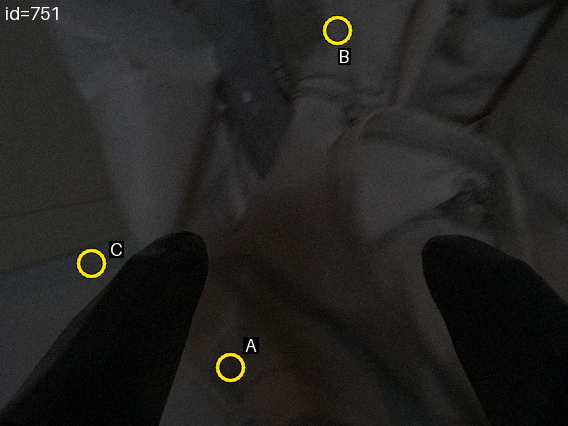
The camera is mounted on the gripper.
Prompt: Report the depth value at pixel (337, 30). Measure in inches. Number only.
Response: 5.6

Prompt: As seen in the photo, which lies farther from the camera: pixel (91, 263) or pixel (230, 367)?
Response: pixel (91, 263)

